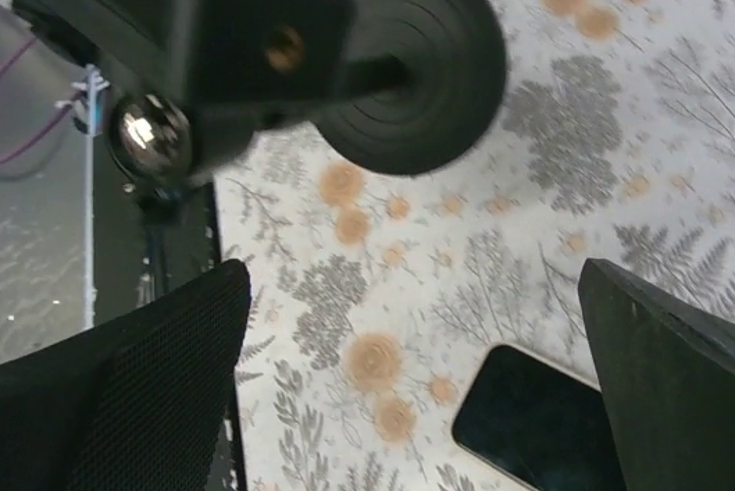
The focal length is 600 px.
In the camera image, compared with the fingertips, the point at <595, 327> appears lower.
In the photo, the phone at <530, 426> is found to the right of the gripper.
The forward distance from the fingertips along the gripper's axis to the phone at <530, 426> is 4.7cm.
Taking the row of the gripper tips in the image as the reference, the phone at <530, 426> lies below it.
